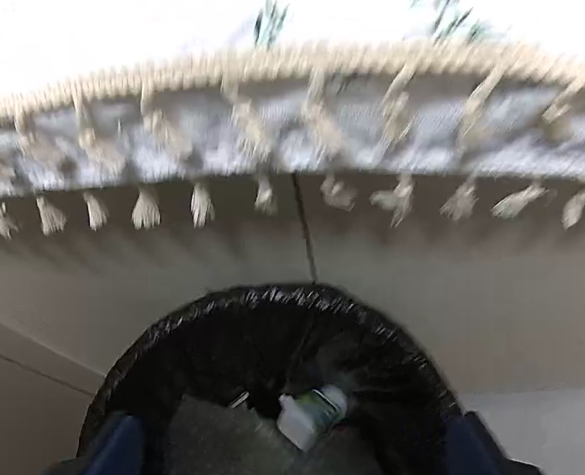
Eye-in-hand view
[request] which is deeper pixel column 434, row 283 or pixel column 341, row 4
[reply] pixel column 434, row 283
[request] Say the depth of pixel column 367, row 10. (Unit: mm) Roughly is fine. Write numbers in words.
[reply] one hundred forty-one millimetres
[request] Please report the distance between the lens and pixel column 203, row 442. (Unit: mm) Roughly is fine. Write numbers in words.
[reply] three hundred eighty-three millimetres
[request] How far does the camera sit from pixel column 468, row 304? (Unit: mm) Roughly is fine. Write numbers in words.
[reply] three hundred sixty-three millimetres
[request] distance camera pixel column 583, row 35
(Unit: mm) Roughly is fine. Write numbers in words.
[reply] one hundred thirty millimetres
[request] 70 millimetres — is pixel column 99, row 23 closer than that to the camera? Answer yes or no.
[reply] no
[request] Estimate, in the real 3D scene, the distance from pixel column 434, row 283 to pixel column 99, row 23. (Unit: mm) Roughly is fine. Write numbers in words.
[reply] two hundred eighty-five millimetres
